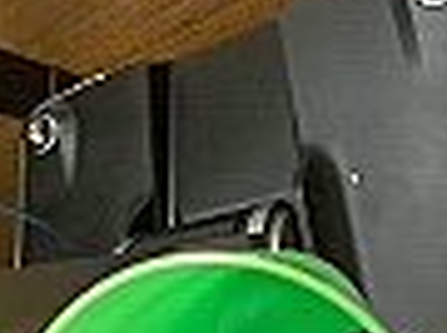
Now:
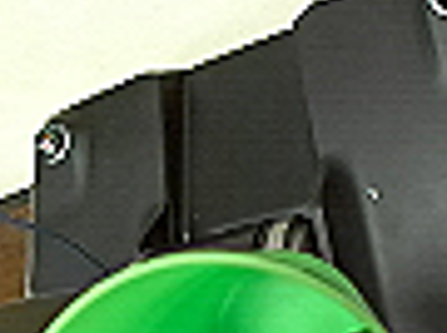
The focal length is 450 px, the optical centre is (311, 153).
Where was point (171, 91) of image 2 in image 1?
[158, 82]
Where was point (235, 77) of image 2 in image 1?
[222, 67]
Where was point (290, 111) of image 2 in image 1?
[275, 100]
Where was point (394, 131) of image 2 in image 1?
[375, 118]
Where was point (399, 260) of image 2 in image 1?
[379, 244]
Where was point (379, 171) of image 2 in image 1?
[360, 156]
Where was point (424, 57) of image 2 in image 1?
[405, 45]
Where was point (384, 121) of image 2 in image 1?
[366, 109]
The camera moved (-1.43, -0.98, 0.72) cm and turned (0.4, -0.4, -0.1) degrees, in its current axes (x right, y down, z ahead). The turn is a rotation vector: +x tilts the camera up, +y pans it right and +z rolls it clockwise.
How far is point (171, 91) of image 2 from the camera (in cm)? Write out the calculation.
Same point in image 1: (158, 82)
Lens distortion: small
With the camera's turn undone = (158, 82) rotated by (-0.4, 0.4, 0.1) degrees = (162, 85)
Shift in x = 162 − 171 = -9 px, too small to triangulate
Depth by eye ≈ 58.0 cm
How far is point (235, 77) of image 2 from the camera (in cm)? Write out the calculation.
Same point in image 1: (222, 67)
Lens distortion: small
With the camera's turn undone = (222, 67) rotated by (-0.4, 0.4, 0.1) degrees = (226, 70)
Shift in x = 226 − 235 = -9 px, too small to triangulate
Depth by eye ≈ 57.5 cm
